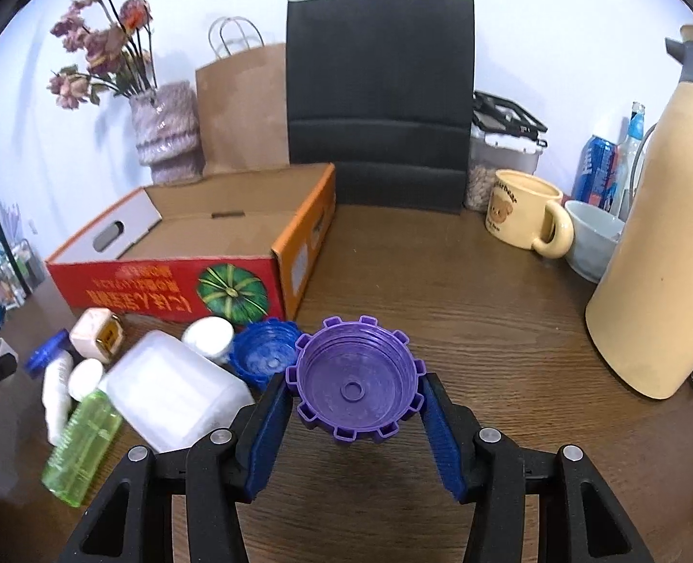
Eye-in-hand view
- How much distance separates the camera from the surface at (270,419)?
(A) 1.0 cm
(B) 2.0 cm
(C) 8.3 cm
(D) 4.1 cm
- C
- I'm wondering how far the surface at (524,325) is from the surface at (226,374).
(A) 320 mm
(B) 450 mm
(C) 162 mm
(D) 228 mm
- D
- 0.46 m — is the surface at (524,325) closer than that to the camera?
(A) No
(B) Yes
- B
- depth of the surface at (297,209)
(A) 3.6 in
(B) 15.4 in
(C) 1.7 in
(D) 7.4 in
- B
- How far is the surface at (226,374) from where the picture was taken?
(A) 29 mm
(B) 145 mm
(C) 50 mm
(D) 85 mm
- B
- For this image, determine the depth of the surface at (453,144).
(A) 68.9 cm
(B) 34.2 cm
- B
